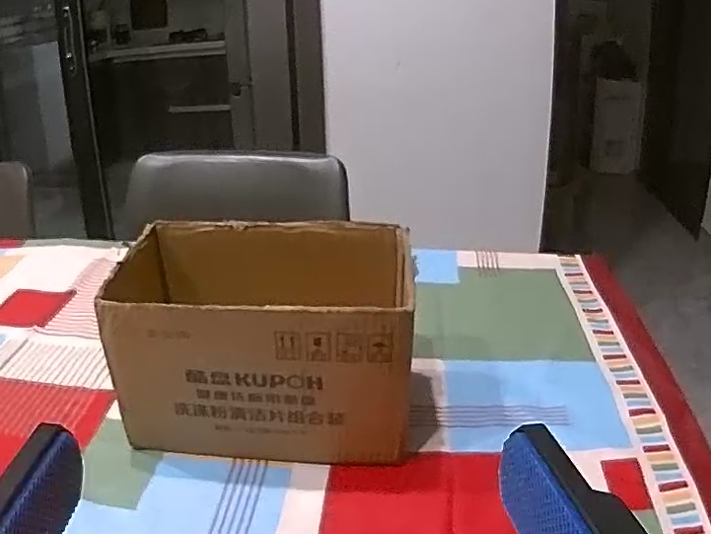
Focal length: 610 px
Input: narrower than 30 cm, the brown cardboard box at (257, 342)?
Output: Yes.
